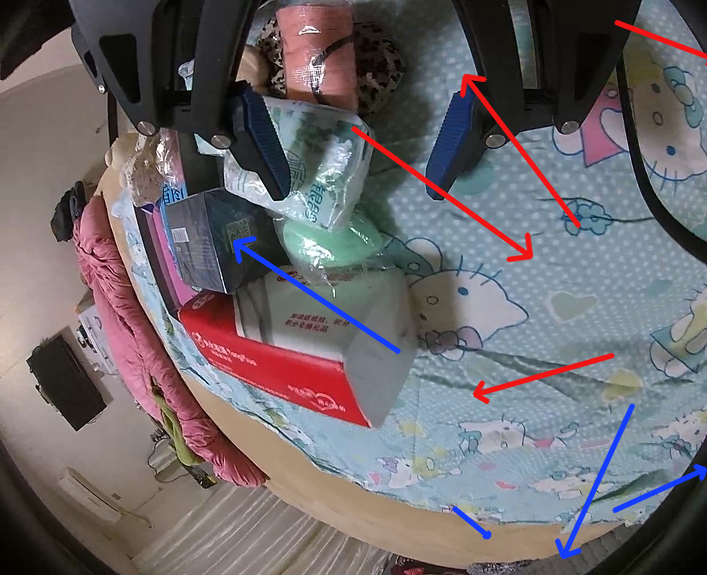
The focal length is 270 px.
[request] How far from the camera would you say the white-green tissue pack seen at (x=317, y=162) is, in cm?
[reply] 11.3 cm.
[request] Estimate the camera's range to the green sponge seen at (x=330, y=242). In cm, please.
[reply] 15.0 cm.
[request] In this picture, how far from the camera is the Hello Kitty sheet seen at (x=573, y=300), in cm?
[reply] 11.6 cm.
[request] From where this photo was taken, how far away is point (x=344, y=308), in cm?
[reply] 13.9 cm.
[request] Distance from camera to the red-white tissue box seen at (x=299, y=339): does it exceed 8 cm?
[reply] Yes.
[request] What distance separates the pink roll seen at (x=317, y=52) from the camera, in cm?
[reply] 9.6 cm.
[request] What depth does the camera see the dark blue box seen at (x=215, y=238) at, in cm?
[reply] 16.1 cm.
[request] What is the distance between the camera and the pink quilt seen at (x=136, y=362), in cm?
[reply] 73.9 cm.
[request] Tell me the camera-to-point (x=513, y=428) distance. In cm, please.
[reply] 17.0 cm.
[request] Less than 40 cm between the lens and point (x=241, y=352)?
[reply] Yes.
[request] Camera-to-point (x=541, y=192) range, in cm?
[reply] 10.5 cm.
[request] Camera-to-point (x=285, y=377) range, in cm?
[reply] 14.5 cm.
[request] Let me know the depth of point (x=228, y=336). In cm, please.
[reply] 15.8 cm.
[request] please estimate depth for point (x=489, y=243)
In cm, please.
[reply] 13.2 cm.
